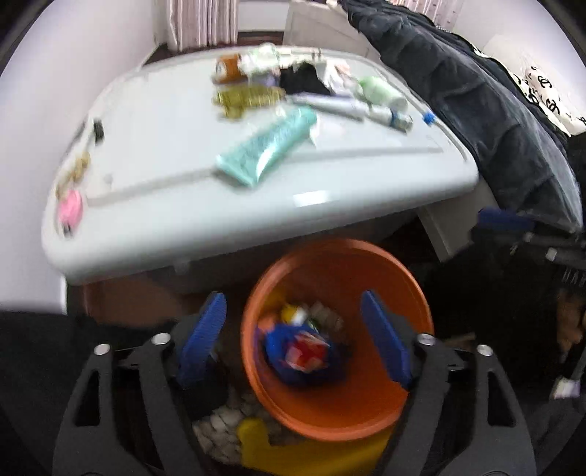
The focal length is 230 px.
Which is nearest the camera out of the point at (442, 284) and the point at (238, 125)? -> The point at (238, 125)
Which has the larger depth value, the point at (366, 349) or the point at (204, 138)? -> The point at (366, 349)
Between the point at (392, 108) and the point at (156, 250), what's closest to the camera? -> The point at (156, 250)
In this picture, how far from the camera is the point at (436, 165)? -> 10.2 inches
